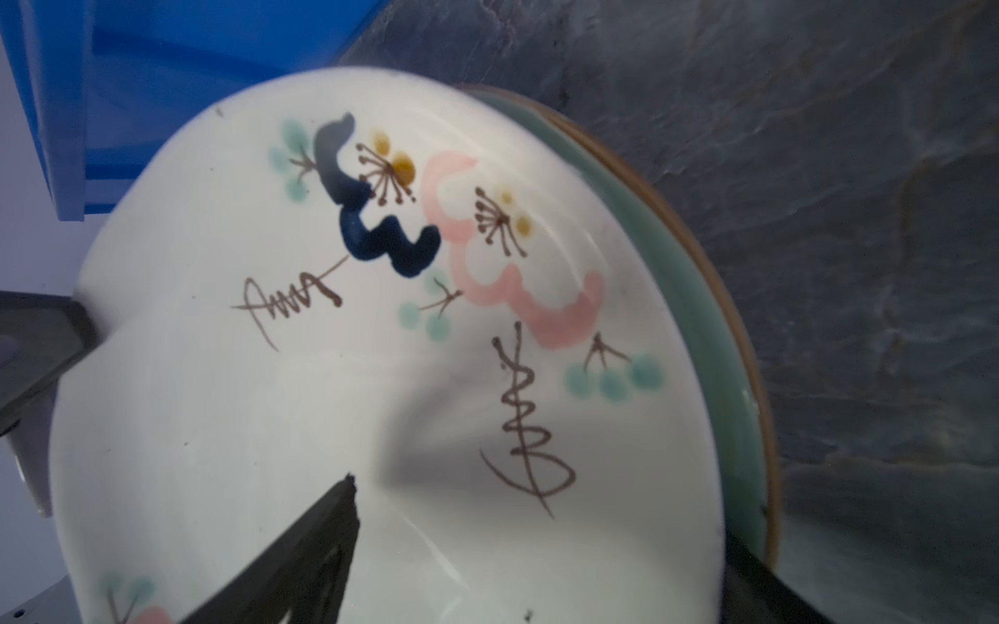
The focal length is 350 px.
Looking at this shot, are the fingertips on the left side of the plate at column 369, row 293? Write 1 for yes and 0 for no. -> 0
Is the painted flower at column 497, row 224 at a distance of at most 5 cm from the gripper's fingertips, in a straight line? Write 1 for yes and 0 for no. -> 0
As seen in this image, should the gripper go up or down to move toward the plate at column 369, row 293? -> up
